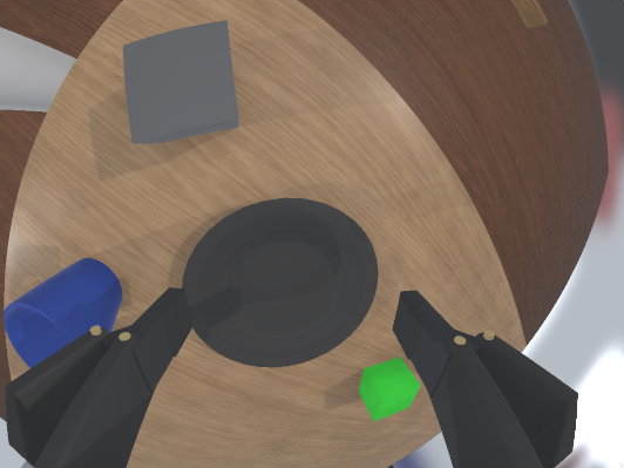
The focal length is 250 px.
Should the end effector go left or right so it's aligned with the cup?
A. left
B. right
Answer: A.
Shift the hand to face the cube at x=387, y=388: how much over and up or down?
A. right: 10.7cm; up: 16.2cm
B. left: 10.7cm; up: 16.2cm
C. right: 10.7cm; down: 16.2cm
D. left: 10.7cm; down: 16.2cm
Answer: C.
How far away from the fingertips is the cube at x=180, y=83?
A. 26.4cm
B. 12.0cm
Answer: B.
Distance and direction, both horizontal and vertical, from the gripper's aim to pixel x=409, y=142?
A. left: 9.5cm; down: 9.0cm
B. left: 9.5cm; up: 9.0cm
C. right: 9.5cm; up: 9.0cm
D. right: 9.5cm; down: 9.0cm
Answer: C.
